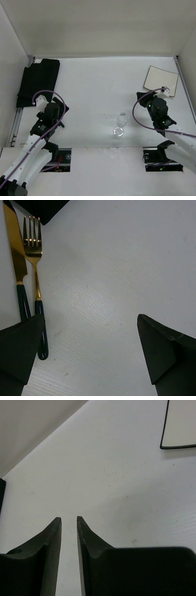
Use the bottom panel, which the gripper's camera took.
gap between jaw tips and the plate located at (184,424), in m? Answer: 0.257
